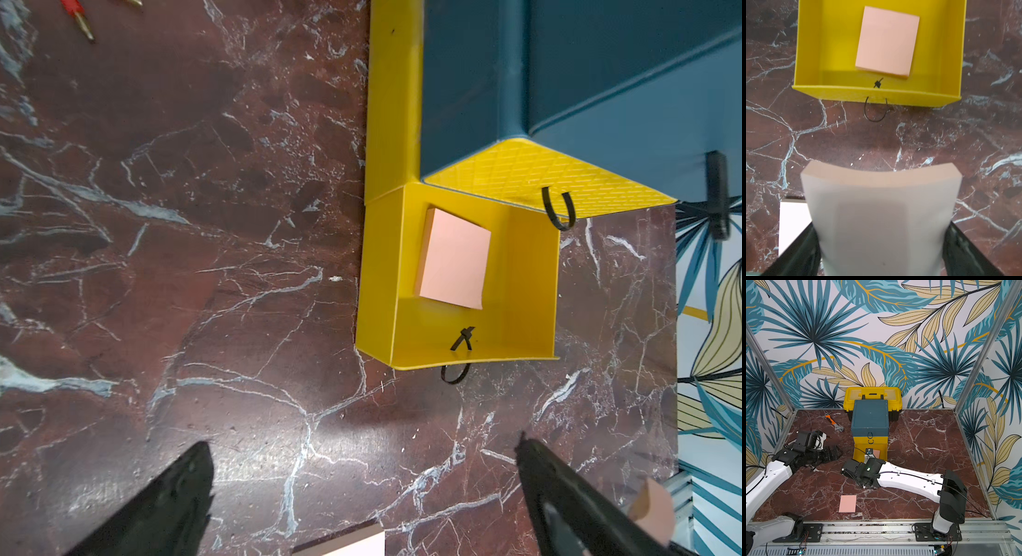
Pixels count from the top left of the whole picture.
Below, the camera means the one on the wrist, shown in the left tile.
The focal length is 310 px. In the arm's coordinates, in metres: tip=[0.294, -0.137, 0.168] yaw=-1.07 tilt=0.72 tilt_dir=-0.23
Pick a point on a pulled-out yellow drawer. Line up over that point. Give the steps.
Pulled-out yellow drawer: at (378, 269)
Going straight down, the gripper lands at: (258, 360)
Error right in the image ≈ 0.078 m
Error up in the image ≈ 0.063 m
Image right, in the arm's axes = (cos(yaw), sin(yaw)) = (cos(-1.07), sin(-1.07)) = (0.480, -0.877)
Image up, in the arm's axes = (-sin(yaw), cos(yaw)) = (0.877, 0.480)
Move = error right × image right + error up × image up = 0.078 × (0.480, -0.877) + 0.063 × (0.877, 0.480) = (0.093, -0.038) m
New position = tip + move = (0.294, -0.137) + (0.093, -0.038) = (0.387, -0.175) m
Distance to move = √(0.093² + (-0.038)²) = 0.100 m
Lined up before moving (within 0.02 m)? 0.100 ≥ 0.02, so no
